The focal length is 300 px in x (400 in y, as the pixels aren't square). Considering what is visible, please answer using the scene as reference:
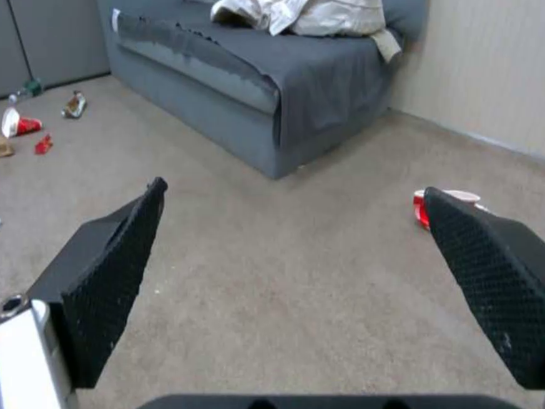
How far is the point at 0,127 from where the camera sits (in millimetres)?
1268

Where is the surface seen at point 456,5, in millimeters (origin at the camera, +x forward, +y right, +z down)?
(1104, 679, -550)

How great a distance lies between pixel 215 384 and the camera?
0.521 m

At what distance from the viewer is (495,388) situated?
0.513m

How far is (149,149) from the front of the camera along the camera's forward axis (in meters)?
1.132

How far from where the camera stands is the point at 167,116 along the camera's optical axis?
1.349 meters

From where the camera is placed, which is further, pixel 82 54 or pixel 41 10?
pixel 82 54

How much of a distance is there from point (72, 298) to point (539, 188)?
1.253m

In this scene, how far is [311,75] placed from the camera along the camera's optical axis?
0.861 metres

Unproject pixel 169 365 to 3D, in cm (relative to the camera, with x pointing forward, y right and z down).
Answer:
(54.5, -18.5, 21.8)

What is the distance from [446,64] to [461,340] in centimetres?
91.6

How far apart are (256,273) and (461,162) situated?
826mm

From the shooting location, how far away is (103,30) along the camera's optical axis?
1633 millimetres

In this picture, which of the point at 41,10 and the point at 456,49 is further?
the point at 41,10

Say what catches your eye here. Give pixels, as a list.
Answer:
- crushed red cup (419, 208)

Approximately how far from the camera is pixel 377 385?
518 mm

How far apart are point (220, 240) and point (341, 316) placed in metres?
0.335

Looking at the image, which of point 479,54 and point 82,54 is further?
point 82,54
